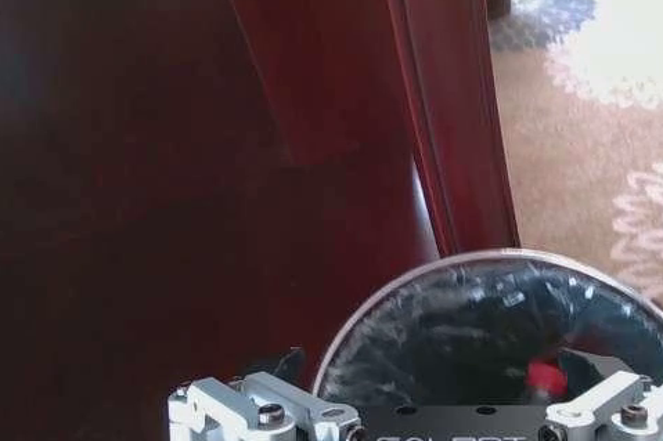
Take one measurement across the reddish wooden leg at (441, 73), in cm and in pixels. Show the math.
True size ≈ 6.8 cm
Edge pixels: (403, 78), (492, 68)
Size in pixels = sqrt((492 - 403)^2 + (78 - 68)^2) = 90 px
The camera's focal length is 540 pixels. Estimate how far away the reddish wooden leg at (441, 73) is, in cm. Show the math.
Depth = focal length * true size / size in pixels = 540 * 6.8 / 90 = 40.8 cm
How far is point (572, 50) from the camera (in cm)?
112.8
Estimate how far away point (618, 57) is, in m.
1.081
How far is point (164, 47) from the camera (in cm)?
66.5
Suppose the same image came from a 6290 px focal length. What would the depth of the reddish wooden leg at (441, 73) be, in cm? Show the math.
Depth = focal length * true size / size in pixels = 6290 * 6.8 / 90 = 475.2 cm
